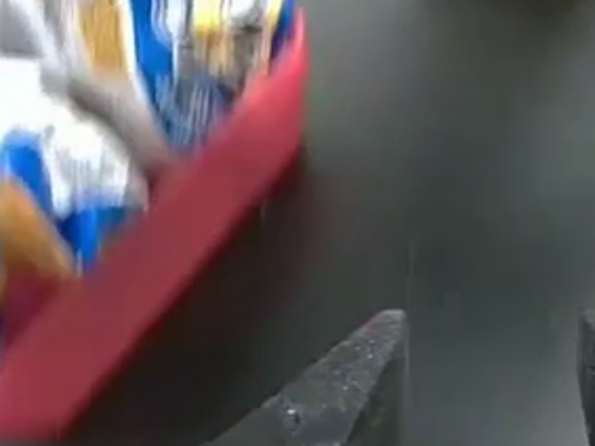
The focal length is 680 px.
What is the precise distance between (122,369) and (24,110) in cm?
12.5

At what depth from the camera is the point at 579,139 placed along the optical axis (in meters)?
0.293

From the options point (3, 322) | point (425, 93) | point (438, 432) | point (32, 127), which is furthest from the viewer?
point (425, 93)

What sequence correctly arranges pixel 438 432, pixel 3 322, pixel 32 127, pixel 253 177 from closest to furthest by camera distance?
pixel 32 127 → pixel 3 322 → pixel 438 432 → pixel 253 177

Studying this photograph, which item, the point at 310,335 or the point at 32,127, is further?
the point at 310,335

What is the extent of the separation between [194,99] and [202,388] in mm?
110

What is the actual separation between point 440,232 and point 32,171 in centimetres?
16.1

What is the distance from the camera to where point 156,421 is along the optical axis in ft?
0.869

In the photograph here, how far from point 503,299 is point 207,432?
123 millimetres

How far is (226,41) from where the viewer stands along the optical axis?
0.239 meters

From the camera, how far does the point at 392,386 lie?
0.286 ft

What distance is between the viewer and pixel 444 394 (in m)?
0.252

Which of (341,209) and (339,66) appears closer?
(341,209)

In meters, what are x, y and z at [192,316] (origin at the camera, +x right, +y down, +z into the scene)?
(-0.040, 0.037, 0.282)

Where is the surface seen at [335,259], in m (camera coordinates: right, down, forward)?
(0.017, 0.015, 0.284)

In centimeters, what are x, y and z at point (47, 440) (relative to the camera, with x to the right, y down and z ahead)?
(-8.8, 7.8, 26.6)

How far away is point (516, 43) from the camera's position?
324 millimetres

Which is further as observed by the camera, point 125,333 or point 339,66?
point 339,66

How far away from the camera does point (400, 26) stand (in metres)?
0.338

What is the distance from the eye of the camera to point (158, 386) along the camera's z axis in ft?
0.889

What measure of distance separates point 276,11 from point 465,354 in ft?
0.484

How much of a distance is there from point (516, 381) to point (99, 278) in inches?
5.93

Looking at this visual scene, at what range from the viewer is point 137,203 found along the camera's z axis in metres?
0.202
